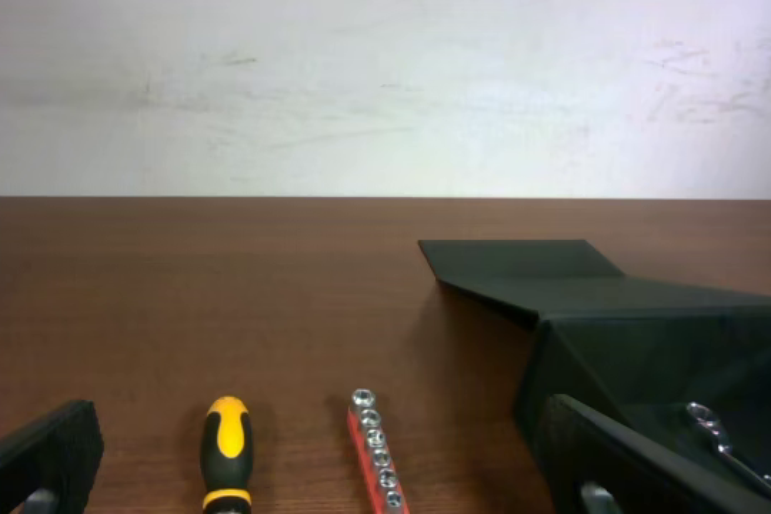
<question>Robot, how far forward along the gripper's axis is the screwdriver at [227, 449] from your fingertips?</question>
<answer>Roughly 4.2in.</answer>
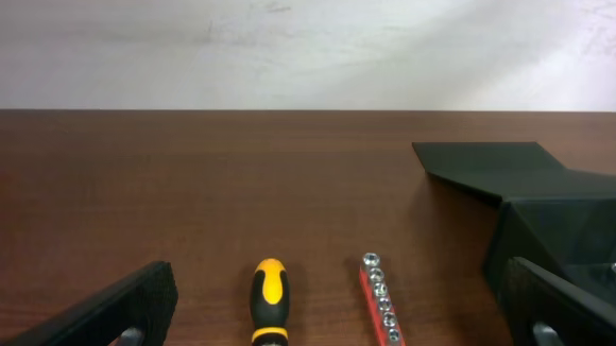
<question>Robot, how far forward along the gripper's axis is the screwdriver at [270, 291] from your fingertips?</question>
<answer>Roughly 4.4in.</answer>
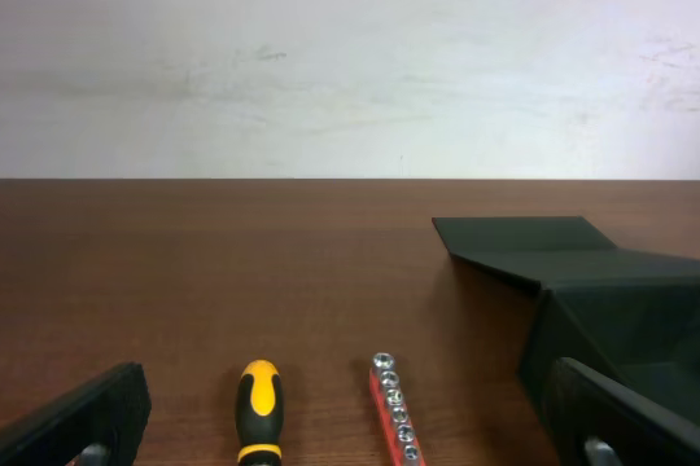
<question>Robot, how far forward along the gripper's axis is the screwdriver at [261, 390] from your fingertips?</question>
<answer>Roughly 4.7in.</answer>
